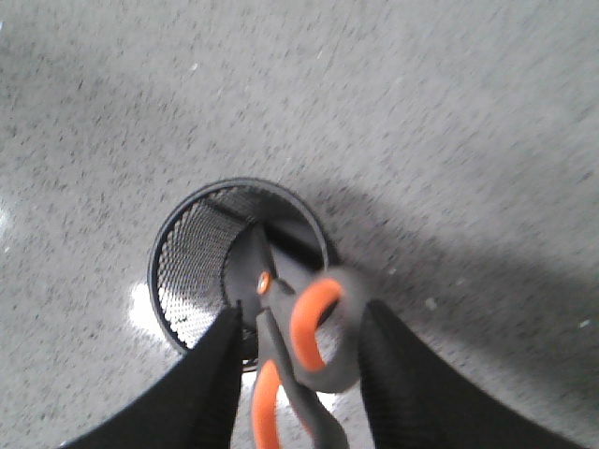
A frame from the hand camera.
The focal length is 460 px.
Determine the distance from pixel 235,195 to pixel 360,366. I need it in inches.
5.1
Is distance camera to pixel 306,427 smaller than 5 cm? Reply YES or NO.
NO
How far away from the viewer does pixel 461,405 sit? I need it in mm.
70
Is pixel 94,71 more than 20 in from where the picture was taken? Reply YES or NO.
NO
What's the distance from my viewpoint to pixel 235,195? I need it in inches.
9.2
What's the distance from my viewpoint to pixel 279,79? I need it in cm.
32.8
